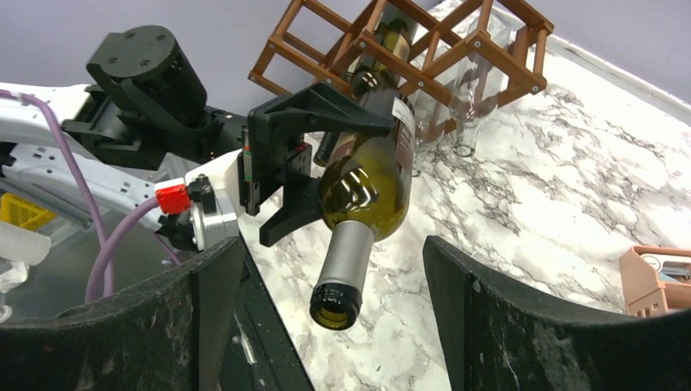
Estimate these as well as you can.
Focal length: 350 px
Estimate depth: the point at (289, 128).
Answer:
0.265 meters
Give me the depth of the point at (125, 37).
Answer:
0.269 meters
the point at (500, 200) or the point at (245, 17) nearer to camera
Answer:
the point at (500, 200)
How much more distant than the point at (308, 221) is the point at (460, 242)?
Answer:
0.219 meters
